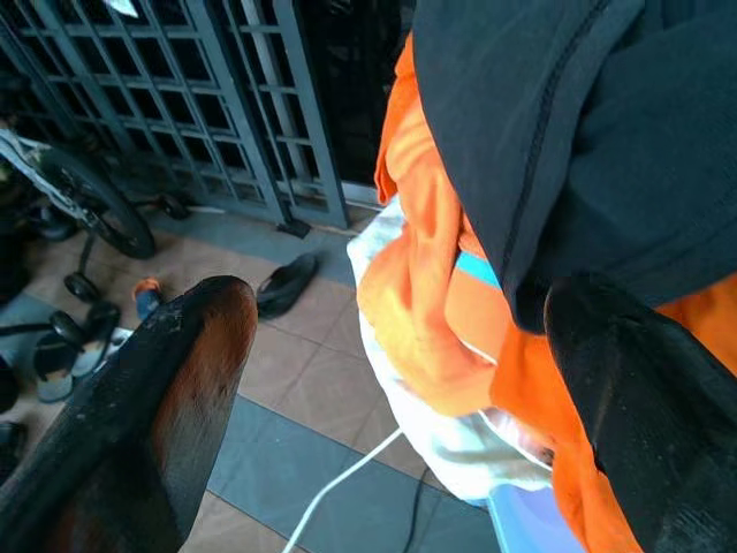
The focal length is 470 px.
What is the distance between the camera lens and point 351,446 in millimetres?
876

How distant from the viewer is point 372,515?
798 mm

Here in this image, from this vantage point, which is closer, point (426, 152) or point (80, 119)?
point (426, 152)

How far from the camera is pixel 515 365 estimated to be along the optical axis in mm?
185

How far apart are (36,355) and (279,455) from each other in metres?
0.64

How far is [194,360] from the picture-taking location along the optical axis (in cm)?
7.1

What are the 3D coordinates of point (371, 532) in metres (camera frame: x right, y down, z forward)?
(-0.004, 0.430, 0.782)

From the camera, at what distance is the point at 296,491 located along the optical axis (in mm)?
841

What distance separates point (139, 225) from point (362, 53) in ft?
2.19

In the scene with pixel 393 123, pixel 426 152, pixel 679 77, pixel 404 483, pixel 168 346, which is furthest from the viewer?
pixel 404 483

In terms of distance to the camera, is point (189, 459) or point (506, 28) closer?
point (189, 459)

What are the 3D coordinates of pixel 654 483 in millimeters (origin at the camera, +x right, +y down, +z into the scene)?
(41, 30, 68)

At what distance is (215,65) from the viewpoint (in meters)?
1.00

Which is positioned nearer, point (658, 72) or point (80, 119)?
point (658, 72)

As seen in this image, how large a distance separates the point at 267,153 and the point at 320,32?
31.7 centimetres

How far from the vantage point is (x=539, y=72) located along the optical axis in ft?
0.47

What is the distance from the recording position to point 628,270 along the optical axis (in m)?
0.14

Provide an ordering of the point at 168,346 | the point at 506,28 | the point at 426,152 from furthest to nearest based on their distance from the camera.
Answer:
1. the point at 426,152
2. the point at 506,28
3. the point at 168,346

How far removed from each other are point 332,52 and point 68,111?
853 mm

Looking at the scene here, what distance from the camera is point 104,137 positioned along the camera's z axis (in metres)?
1.37

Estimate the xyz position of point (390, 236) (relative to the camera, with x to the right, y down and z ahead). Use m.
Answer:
(0.011, -0.026, 0.308)

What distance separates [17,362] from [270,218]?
68.3cm
